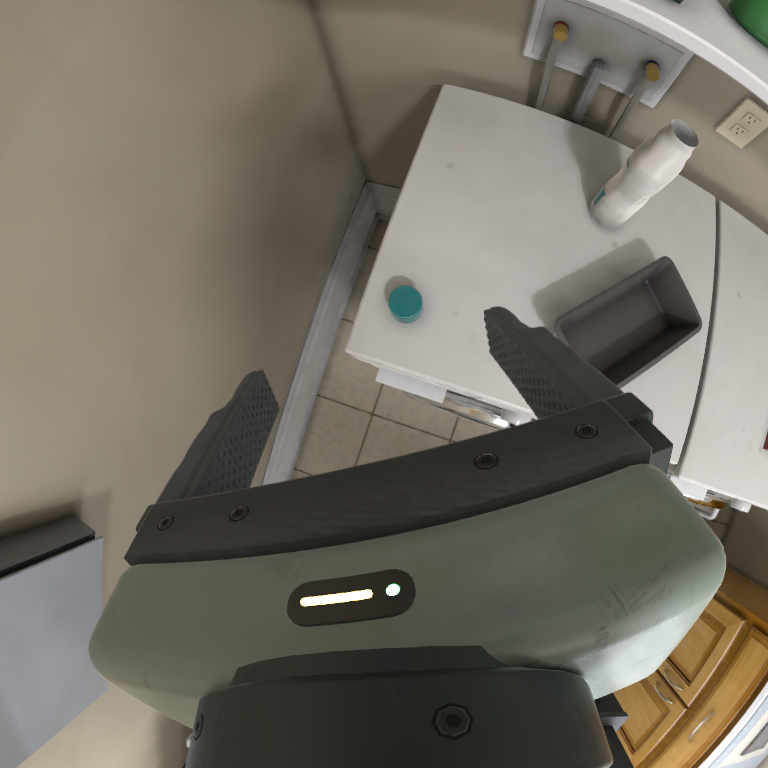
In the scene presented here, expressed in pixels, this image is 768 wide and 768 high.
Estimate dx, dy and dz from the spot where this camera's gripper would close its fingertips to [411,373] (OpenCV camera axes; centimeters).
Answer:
(4.4, -0.4, 37.8)

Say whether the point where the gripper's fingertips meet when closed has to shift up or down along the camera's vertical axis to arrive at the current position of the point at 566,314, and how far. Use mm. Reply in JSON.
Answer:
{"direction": "up", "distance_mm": 82}

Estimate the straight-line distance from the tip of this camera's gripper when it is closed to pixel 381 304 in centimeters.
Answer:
39.5

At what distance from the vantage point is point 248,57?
416mm

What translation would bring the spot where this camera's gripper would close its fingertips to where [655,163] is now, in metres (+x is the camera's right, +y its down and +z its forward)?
(0.349, -0.269, 0.157)

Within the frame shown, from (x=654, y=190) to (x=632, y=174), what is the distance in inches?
1.54

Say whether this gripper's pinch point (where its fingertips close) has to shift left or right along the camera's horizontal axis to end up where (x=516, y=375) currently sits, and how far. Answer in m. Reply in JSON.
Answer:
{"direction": "right", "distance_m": 0.056}

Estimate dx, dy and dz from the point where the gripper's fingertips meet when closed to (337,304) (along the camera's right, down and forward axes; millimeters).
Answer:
(-165, -277, 1175)

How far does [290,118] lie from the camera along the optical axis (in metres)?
0.614

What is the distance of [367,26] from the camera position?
505mm

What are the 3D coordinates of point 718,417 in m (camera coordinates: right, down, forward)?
(0.603, 0.060, 0.502)

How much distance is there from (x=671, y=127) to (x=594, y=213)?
224 millimetres

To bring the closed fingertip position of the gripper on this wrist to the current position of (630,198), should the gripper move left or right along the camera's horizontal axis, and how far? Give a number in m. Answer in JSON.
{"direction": "right", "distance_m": 0.359}

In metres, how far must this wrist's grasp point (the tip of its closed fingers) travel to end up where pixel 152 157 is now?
0.434

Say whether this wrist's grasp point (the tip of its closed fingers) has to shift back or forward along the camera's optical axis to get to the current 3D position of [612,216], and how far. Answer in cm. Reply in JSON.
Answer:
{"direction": "forward", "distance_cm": 30.0}

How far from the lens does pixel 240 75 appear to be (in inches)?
16.73

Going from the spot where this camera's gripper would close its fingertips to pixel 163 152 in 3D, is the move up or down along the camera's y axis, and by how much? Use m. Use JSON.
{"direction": "up", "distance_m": 0.288}

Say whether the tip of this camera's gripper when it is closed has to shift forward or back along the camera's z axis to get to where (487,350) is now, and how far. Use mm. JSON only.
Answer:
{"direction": "forward", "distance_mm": 363}

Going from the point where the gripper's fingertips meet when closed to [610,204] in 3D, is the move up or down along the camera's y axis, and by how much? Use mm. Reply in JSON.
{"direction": "up", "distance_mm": 262}
